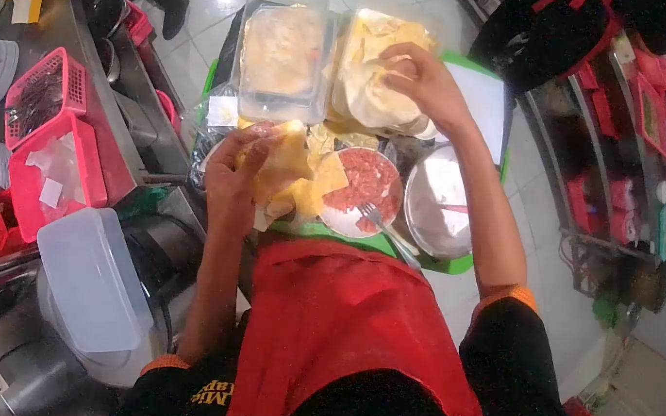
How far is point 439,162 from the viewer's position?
0.612m

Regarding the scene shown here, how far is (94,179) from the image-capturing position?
46.9cm

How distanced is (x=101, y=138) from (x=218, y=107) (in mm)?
302

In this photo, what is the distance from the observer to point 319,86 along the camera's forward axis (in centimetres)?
52.1

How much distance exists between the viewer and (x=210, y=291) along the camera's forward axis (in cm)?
33.0

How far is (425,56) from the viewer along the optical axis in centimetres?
34.5

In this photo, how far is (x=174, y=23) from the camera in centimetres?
126.1

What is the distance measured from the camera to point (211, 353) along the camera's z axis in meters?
0.343

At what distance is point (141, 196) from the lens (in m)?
0.883

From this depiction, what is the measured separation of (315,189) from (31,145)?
28.31 inches

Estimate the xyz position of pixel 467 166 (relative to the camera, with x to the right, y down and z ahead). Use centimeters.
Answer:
(17.6, -5.4, 35.9)

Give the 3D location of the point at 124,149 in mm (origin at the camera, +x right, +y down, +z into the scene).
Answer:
(-475, -142, 558)

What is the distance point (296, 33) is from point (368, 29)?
0.466ft

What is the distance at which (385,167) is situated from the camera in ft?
1.900

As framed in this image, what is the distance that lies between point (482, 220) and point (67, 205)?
87.0 centimetres

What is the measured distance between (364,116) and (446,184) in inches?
12.61

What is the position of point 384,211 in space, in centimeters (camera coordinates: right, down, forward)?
(10.5, 0.6, 59.5)
